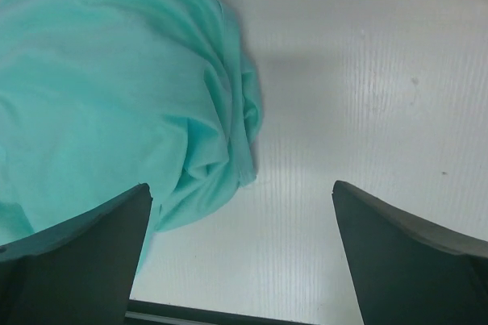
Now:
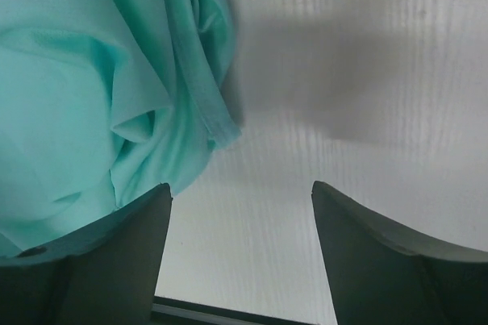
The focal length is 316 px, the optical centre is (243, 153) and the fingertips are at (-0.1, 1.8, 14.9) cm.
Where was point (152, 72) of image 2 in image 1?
[223, 141]
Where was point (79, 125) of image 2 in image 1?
[159, 166]
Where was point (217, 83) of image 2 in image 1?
[249, 147]
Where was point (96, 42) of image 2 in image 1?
[197, 123]
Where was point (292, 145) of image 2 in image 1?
[286, 187]
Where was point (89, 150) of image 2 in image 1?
[162, 183]
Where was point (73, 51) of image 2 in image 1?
[180, 126]
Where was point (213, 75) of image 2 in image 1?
[247, 142]
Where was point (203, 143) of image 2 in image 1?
[235, 182]
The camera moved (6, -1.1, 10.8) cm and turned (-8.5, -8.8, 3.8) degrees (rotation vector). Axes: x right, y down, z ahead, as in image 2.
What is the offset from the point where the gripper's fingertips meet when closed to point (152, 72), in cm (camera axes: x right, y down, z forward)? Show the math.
In image 1: (223, 141)
Lens distortion: small
Corrected for the turn = (223, 141) rotated by (8.5, 8.8, -3.8) degrees = (269, 93)
Shift in x = 269 - 152 = 117 px
Pixels from centre = 269 - 243 = 26 px
Depth = (focal length · move right - pixels from centre · move ahead) / shift = (316 · 6 - 26 · 10.8) / 117 = (1896 - 280.8) / 117 = 1615.2 / 117 = 13.8 cm
Right of the camera = (x - centre x) · depth / focal length = (152 - 243) · 13.8 / 316 = -4.0 cm
Down from the camera = (y - centre y) · depth / focal length = (72 - 153) · 13.8 / 316 = -3.5 cm
From the fingertips = (right, down, depth) - fingertips = (-4.0, -3.5, 13.8) - (-0.1, 1.8, 14.9) = (-3.9, -5.3, -1.1) cm
Between the fingers? no
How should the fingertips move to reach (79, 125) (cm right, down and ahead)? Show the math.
In image 1: (159, 166)
Lens distortion: small
Corrected for the turn = (159, 166) rotated by (8.5, 8.8, -3.8) degrees = (209, 123)
Shift in x = 209 - 79 = 130 px
Pixels from centre = 209 - 243 = -34 px
Depth = (focal length · move right - pixels from centre · move ahead) / shift = (316 · 6 - (-34) · 10.8) / 130 = (1896 - (-367.2)) / 130 = 2263.2 / 130 = 17.4 cm
Right of the camera = (x - centre x) · depth / focal length = (79 - 243) · 17.4 / 316 = -9.0 cm
Down from the camera = (y - centre y) · depth / focal length = (125 - 153) · 17.4 / 316 = -1.5 cm
From the fingertips = (right, down, depth) - fingertips = (-9.0, -1.5, 17.4) - (-0.1, 1.8, 14.9) = (-8.9, -3.3, 2.5) cm
Between the fingers? no
